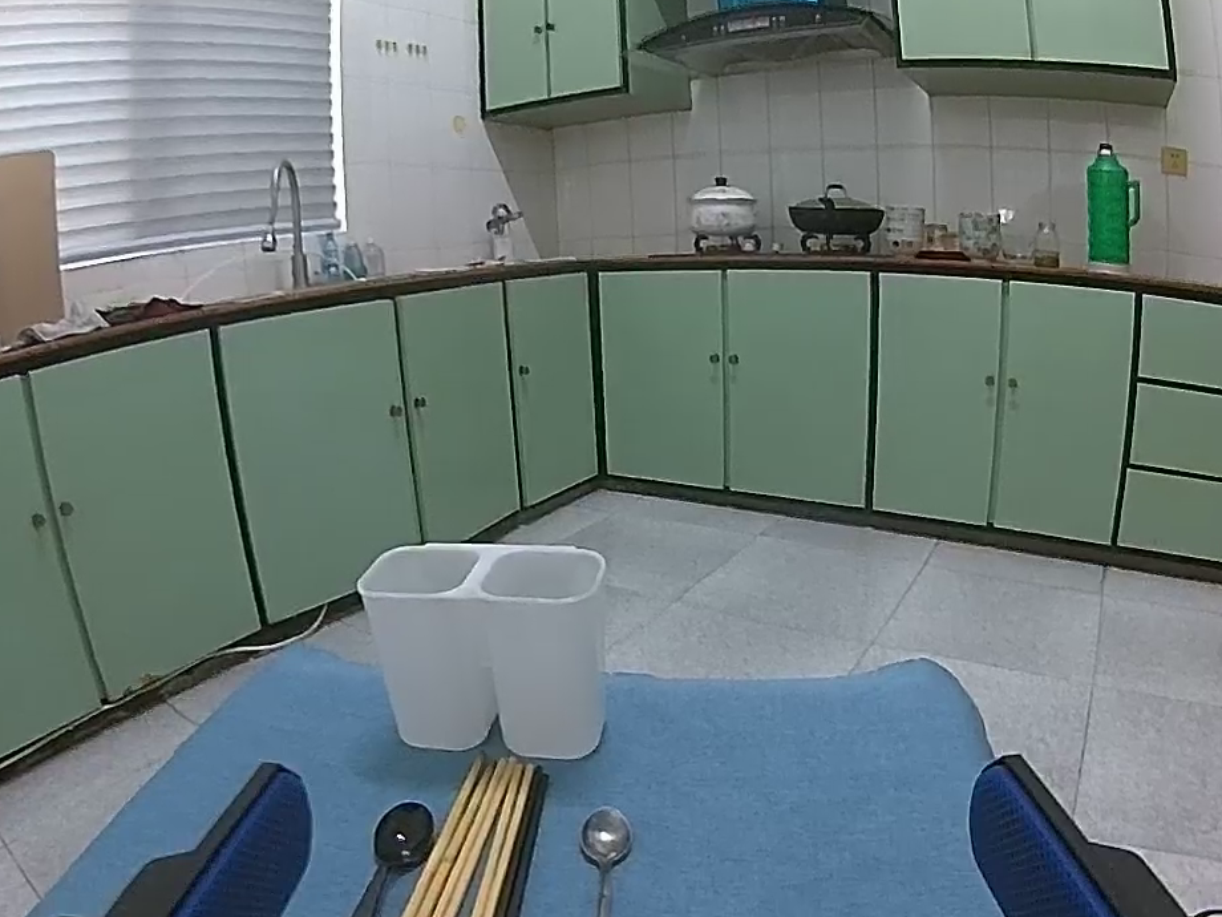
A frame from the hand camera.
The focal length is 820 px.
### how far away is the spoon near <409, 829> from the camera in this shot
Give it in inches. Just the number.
17.0

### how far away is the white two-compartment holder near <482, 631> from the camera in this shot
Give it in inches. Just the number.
19.0

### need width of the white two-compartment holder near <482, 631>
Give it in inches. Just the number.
5.6

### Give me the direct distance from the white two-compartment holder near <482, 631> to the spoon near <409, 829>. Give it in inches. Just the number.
5.0

